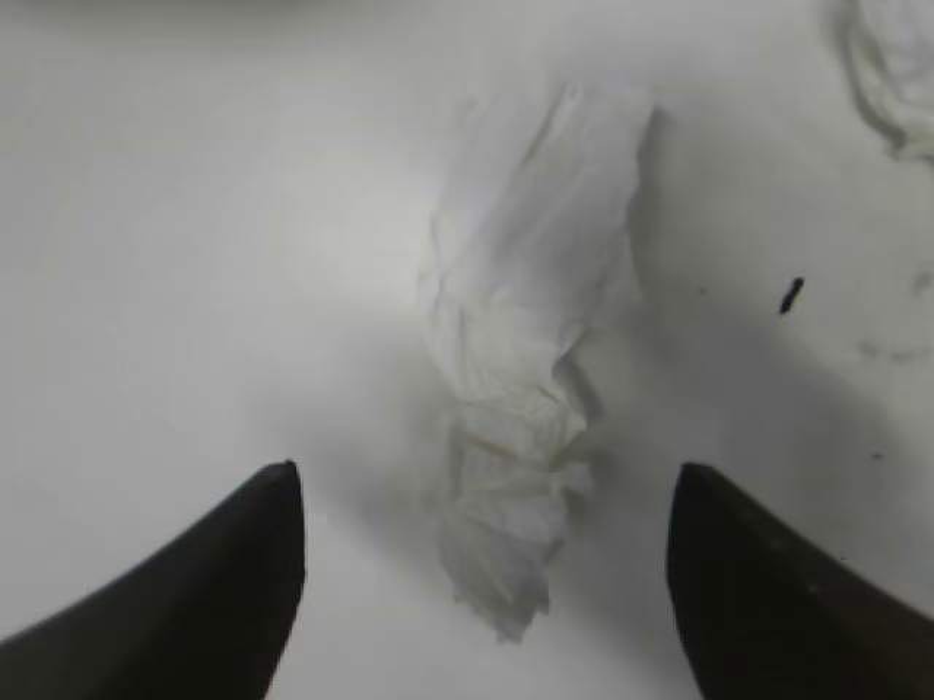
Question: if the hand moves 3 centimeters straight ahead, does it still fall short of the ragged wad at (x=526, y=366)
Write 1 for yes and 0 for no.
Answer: 1

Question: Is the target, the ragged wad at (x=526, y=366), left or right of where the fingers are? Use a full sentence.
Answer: Aligning the TCP with the ragged wad at (x=526, y=366) requires a shift to the right.

